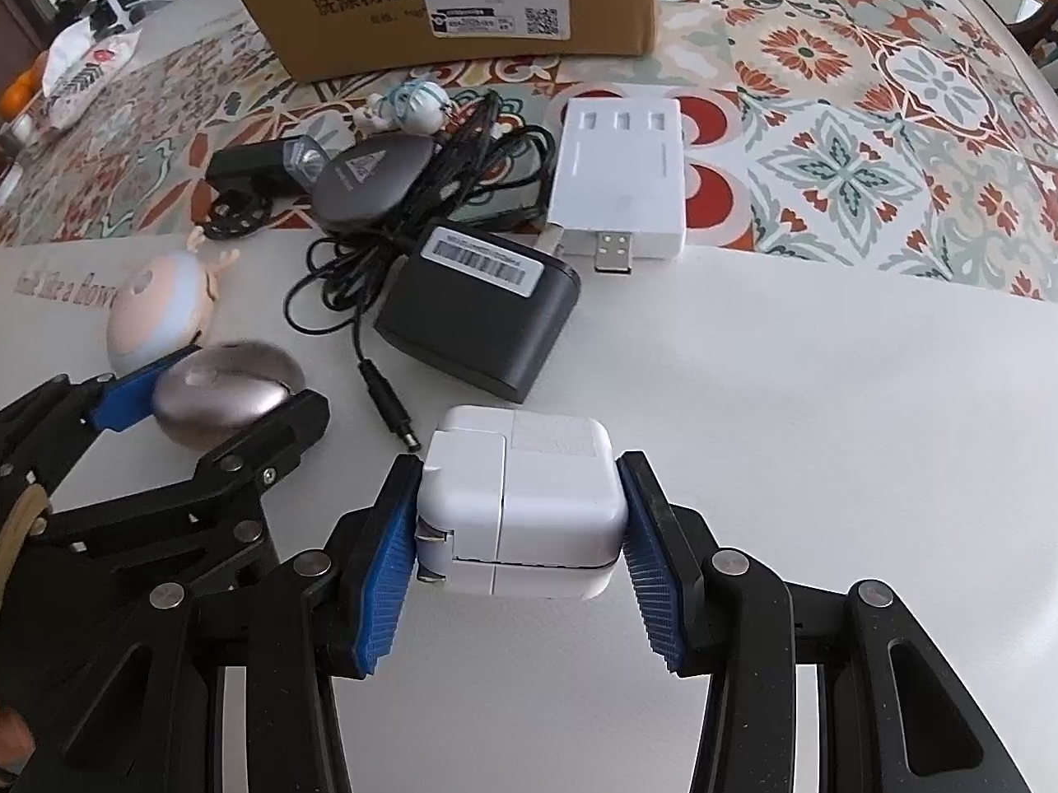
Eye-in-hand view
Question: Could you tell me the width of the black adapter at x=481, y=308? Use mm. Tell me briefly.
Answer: I'd put it at 53 mm.

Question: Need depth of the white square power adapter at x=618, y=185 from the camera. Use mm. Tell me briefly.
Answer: 175 mm from the camera.

